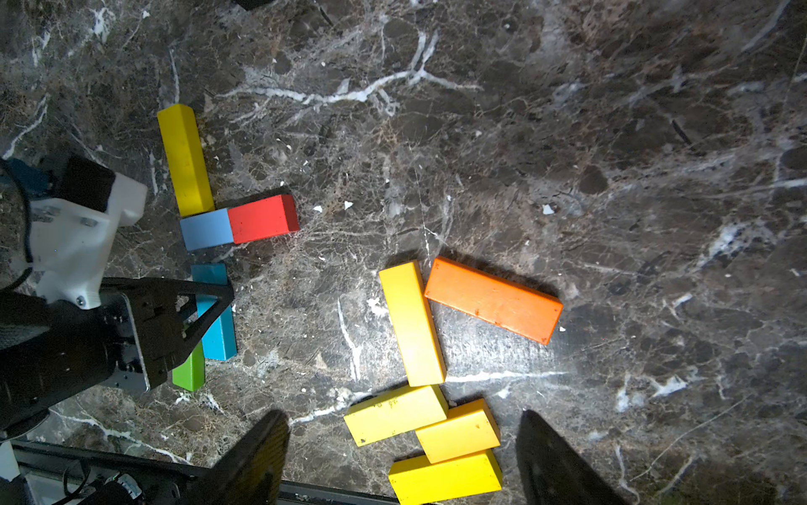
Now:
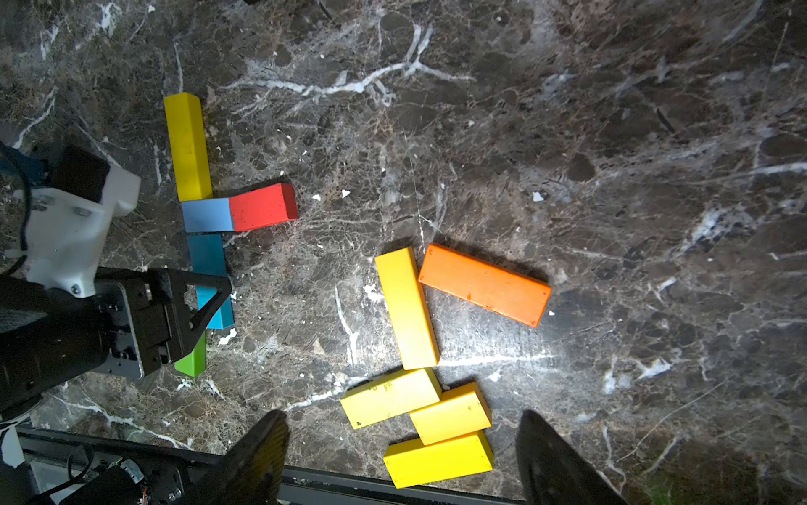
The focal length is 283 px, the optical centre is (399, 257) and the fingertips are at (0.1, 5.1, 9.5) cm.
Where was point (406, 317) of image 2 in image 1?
[411, 332]
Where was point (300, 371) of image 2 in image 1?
[302, 386]
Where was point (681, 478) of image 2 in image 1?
[696, 499]
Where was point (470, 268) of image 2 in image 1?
[478, 283]
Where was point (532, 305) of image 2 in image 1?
[543, 322]
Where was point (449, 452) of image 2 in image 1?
[456, 470]
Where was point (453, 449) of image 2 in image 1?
[460, 467]
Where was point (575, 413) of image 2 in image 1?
[587, 431]
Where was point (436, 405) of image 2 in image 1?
[443, 423]
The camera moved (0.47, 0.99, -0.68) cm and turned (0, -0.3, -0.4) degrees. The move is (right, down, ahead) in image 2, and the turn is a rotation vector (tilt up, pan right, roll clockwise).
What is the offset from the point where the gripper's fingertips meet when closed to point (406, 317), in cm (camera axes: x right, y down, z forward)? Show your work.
In image 1: (411, 332)
Lens distortion: small
Corrected for the turn = (411, 332) rotated by (0, 0.3, 0.4) degrees = (412, 332)
Disparity in y = 332 − 317 = 15 px
Pixels from centre = 332 − 257 = 75 px
Depth = (focal length × move down − pixels from centre × move ahead) / disparity = (283 × 0.99 − 75 × (-0.68)) / 15 = (280.17 − (-51)) / 15 = 331.17 / 15 = 22.1 cm
Right of the camera ≈ 0.5 cm
Down from the camera ≈ 4.3 cm
From the fingertips = (right, down, depth) − fingertips = (0.5, 4.3, 22.1) − (0.1, 5.1, 9.5) = (0.4, -0.8, 12.6) cm
Between the fingers? no
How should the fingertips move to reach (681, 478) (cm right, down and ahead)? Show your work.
In image 1: (696, 499)
Lens distortion: small
Corrected for the turn = (696, 499) rotated by (0, 0.3, 0.4) degrees = (697, 502)
Disparity in y = 502 − 478 = 24 px
Pixels from centre = 502 − 257 = 245 px
Depth = (focal length × move down − pixels from centre × move ahead) / disparity = (283 × 0.99 − 245 × (-0.68)) / 24 = (280.17 − (-166.6)) / 24 = 446.77 / 24 = 18.6 cm
Right of the camera ≈ 18.6 cm
Down from the camera ≈ 13.6 cm
From the fingertips = (right, down, depth) − fingertips = (18.6, 13.6, 18.6) − (0.1, 5.1, 9.5) = (18.5, 8.5, 9.1) cm
Between the fingers? no
